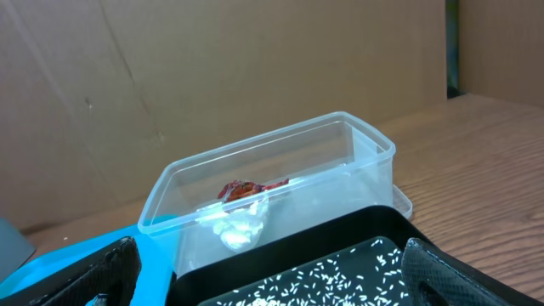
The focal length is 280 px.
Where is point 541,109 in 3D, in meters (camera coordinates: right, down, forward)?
(0.496, -0.078, 0.500)

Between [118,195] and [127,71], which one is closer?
[127,71]

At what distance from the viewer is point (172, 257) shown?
32.8cm

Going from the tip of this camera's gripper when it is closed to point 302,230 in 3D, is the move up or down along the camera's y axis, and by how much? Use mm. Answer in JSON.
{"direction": "down", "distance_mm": 56}

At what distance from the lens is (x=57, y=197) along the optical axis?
1.991 feet

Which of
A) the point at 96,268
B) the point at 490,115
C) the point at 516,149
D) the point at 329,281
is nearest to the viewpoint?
the point at 96,268

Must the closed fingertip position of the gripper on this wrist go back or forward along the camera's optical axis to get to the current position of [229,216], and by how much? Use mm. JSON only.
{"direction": "forward", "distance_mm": 213}

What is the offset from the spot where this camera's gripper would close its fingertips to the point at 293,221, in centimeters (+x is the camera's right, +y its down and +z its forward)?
(2.8, 4.7, 22.9)

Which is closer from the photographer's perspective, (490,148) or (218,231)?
(218,231)

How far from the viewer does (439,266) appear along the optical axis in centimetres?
7.4

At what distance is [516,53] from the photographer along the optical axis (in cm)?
52.0

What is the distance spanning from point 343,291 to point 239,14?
0.498 meters

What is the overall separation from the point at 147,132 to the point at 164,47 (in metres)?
0.179

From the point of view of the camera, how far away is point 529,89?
1.690ft

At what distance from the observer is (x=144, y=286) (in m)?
0.372

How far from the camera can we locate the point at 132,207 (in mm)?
604

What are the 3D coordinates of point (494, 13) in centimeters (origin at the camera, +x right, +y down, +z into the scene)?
(44.3, -27.3, 53.9)

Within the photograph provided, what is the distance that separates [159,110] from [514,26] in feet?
2.313

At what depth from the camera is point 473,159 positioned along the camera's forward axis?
0.421 metres

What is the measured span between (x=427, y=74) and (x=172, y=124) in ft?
1.909

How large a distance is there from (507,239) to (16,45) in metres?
0.791

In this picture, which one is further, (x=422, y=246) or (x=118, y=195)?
(x=118, y=195)

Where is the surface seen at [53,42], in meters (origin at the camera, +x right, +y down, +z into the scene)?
(-0.397, -0.201, 0.503)

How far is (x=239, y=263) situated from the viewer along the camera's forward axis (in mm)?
315

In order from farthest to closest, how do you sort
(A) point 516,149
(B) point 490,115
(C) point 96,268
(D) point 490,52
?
(D) point 490,52 > (B) point 490,115 > (A) point 516,149 > (C) point 96,268

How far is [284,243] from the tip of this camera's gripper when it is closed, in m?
0.233

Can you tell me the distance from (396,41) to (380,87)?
100 millimetres
